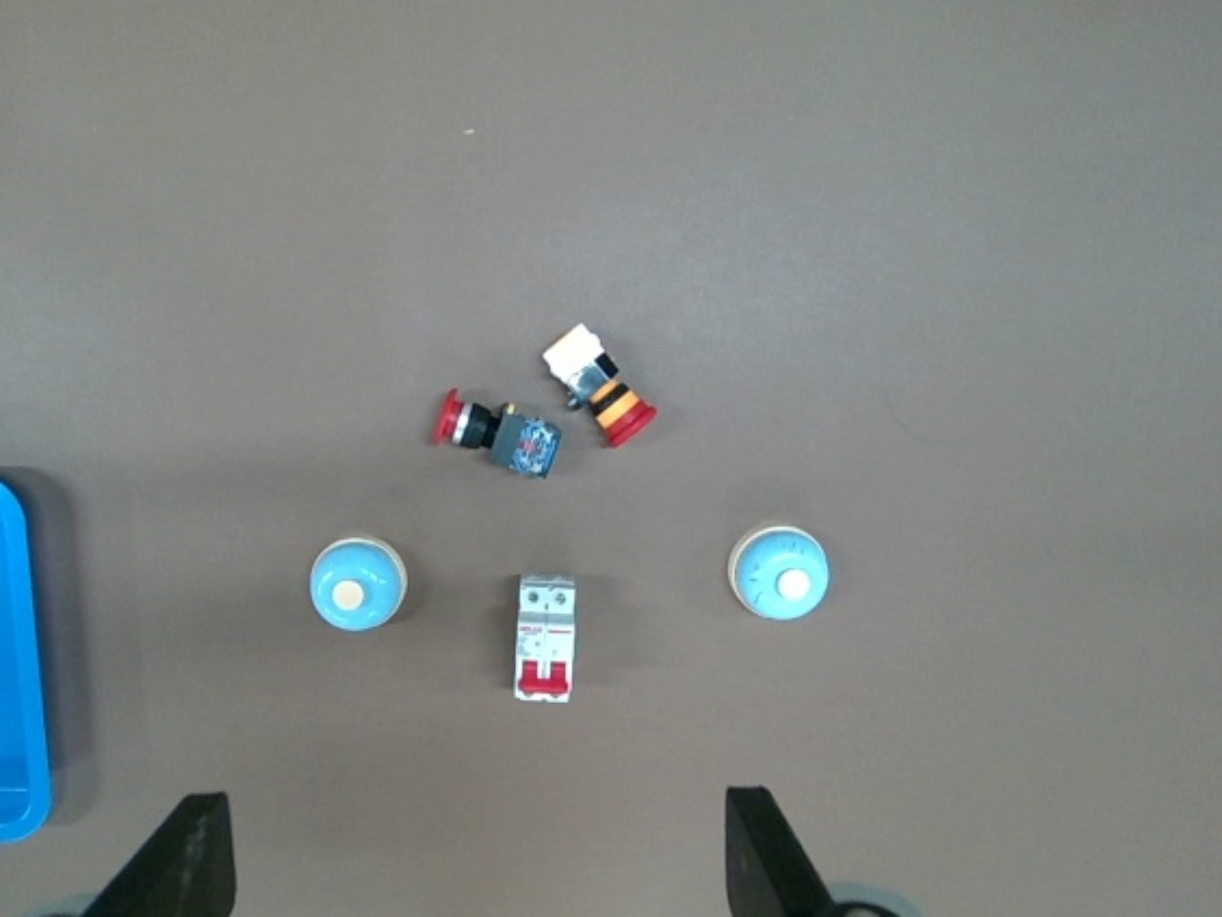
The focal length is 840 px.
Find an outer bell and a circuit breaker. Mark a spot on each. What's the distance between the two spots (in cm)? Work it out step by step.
Outer bell: pixel (778, 573), depth ≈ 53.7 cm
Circuit breaker: pixel (544, 638), depth ≈ 51.8 cm
Difference in the image plane ≈ 15.5 cm
Depth difference = 53.7 − 51.8 = 1.9 cm
Total distance = √(difference in the image plane² + depth difference²) = √(15.5² + 1.9²) = 15.6 cm
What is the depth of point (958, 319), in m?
0.544
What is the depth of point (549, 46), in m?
0.522
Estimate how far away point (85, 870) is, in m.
0.618
